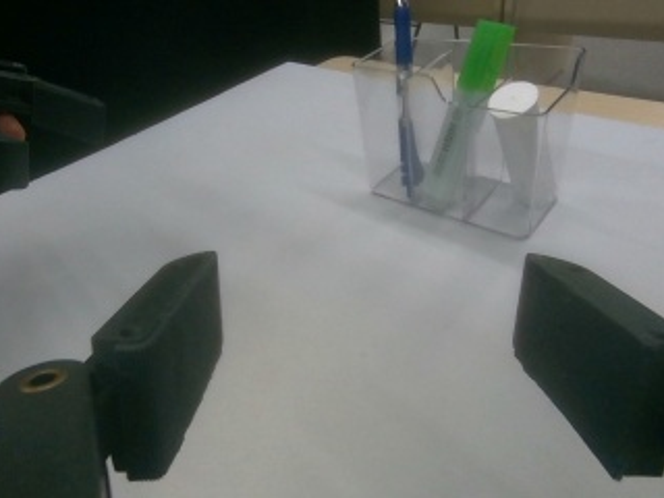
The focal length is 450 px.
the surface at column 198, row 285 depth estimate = 0.08 meters.
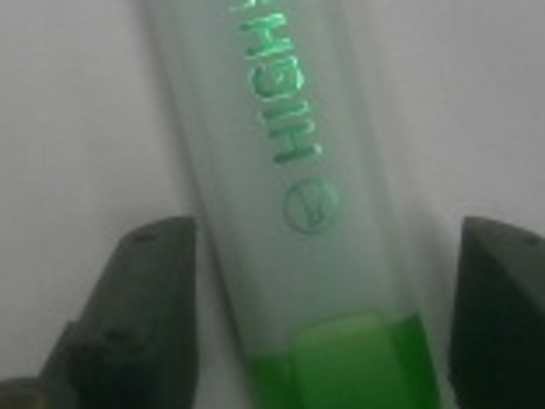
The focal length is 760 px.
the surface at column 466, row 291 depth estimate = 0.09 meters.
